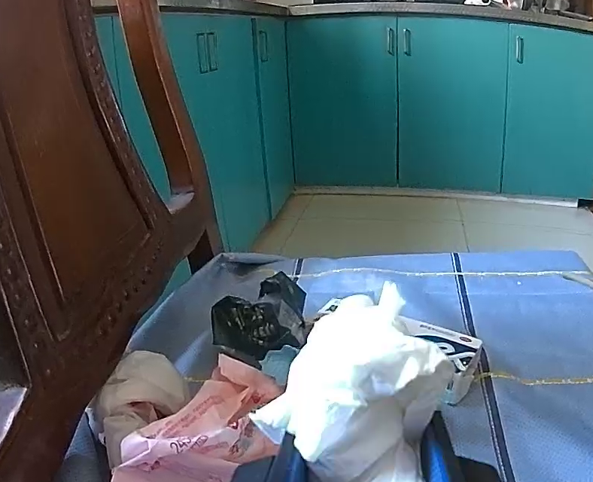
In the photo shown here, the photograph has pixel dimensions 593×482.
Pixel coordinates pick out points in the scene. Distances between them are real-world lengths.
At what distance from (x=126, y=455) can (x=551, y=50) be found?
1.823 m

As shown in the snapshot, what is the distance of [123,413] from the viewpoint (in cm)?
24.0

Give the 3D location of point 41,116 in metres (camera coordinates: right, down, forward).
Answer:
(-0.156, -0.080, 0.244)

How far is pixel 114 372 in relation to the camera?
0.846 ft

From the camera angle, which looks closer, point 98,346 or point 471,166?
point 98,346

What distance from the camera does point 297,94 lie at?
1.762 meters

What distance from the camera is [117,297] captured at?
0.953 ft

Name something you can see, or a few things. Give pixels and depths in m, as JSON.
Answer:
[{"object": "crumpled white tissue wad", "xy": [374, 428], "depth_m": 0.095}]

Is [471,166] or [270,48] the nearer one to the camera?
[270,48]

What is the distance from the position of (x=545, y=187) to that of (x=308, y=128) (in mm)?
987

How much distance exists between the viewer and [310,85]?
1.739 m

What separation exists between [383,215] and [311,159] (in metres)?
0.393

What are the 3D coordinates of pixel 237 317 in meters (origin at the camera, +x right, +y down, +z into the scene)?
(-0.044, 0.056, 0.339)

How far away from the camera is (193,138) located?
0.447 m

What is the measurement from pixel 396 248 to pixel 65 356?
51.31 inches

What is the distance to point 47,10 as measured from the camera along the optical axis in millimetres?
251

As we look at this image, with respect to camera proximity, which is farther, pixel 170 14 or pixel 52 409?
pixel 170 14

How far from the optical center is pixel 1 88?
208 millimetres
